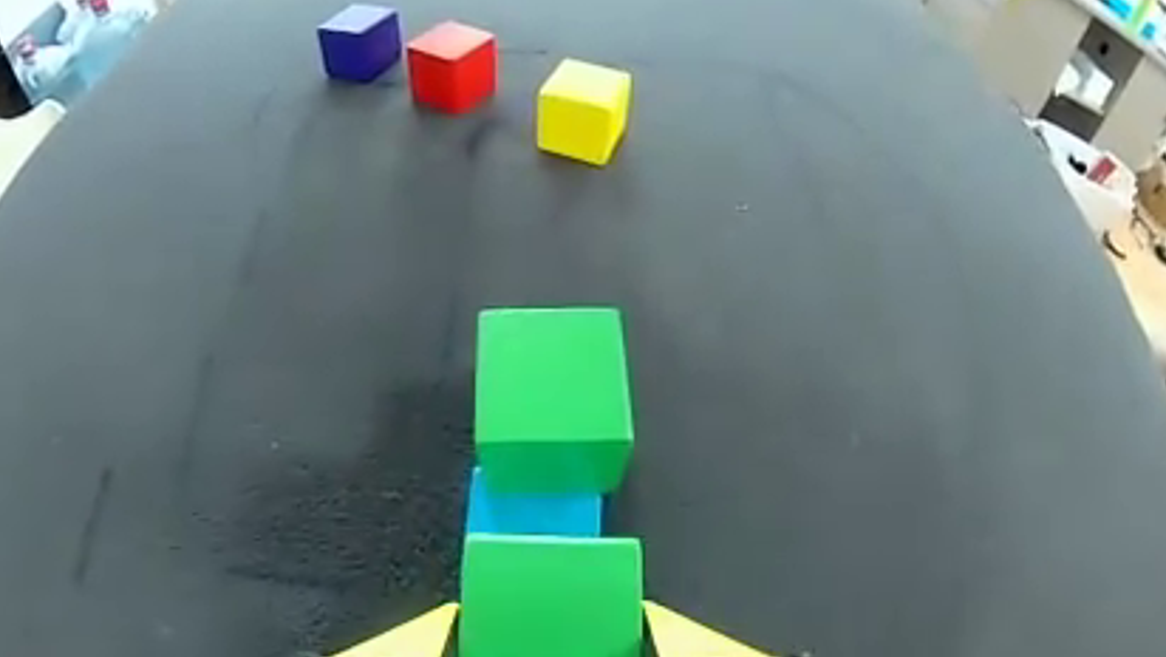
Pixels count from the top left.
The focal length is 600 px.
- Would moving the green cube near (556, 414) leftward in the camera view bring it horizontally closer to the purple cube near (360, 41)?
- yes
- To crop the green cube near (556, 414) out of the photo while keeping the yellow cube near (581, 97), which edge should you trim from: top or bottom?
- bottom
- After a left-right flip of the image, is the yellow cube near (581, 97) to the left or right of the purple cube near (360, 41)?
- left
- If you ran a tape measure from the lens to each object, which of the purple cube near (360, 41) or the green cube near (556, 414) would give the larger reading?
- the purple cube
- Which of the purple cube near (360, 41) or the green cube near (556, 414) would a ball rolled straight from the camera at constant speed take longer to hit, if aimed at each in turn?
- the purple cube
